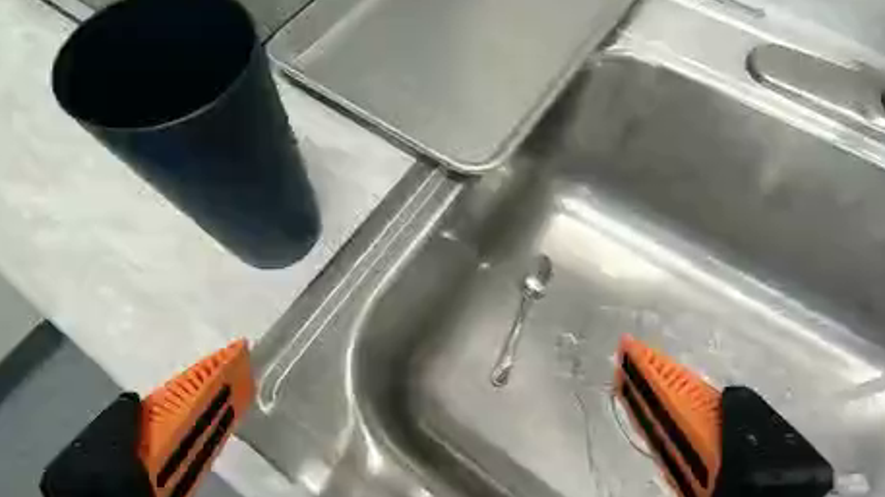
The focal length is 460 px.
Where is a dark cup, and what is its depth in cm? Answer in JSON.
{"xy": [165, 74], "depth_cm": 25.3}
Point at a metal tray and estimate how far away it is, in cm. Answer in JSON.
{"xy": [454, 35], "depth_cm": 44.6}
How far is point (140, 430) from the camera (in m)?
0.124
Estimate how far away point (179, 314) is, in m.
0.331
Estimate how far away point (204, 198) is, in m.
0.240
